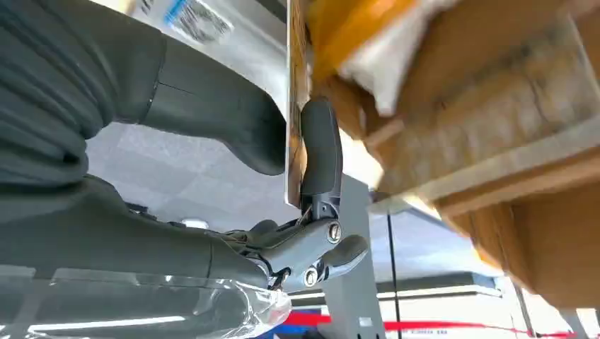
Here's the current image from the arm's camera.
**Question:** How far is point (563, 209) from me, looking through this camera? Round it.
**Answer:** Approx. 15 cm

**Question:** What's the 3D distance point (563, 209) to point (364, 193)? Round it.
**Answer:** Approx. 129 cm

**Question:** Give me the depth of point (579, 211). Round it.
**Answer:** Approx. 15 cm

